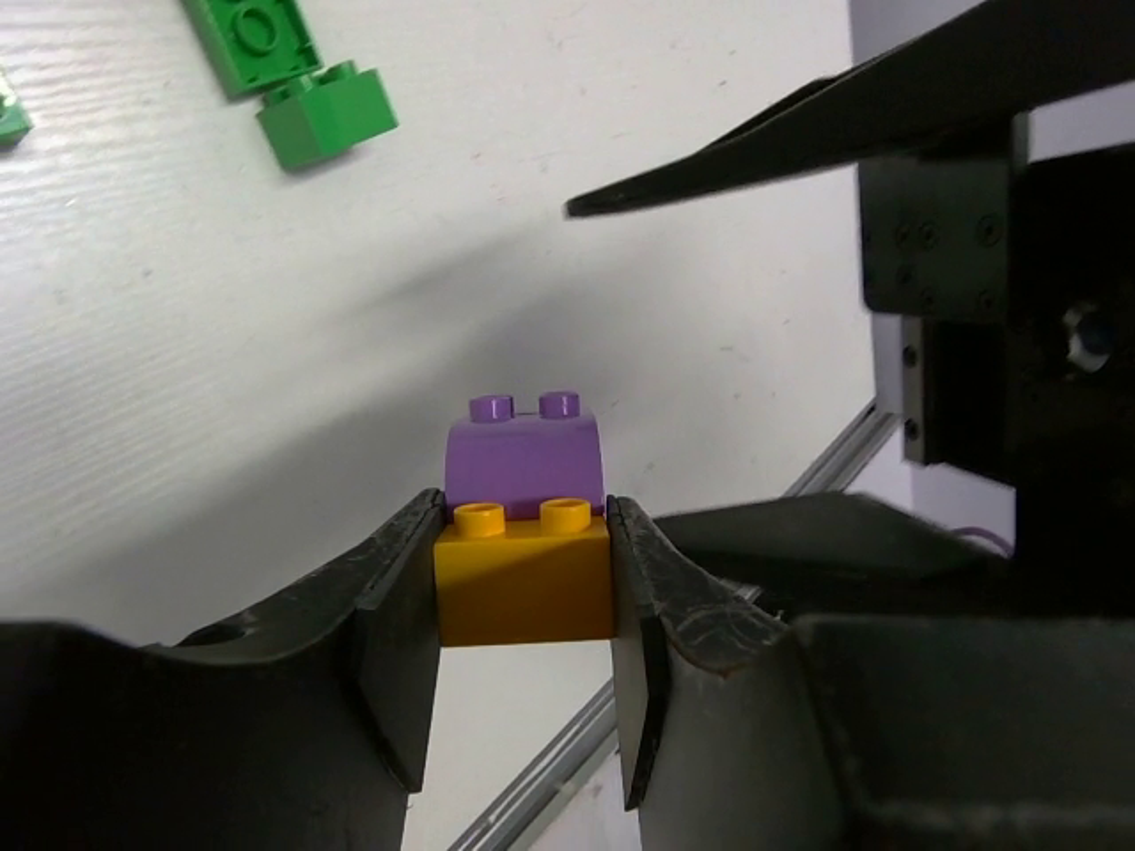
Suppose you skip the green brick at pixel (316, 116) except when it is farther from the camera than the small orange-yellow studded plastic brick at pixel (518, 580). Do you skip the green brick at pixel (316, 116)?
no
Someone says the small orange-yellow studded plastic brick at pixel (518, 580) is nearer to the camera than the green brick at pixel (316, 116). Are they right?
yes
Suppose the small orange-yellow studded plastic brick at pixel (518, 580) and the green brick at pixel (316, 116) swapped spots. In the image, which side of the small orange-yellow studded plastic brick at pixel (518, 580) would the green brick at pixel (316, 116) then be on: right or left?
right
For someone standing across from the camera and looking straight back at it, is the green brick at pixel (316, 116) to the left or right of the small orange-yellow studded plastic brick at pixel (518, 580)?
right
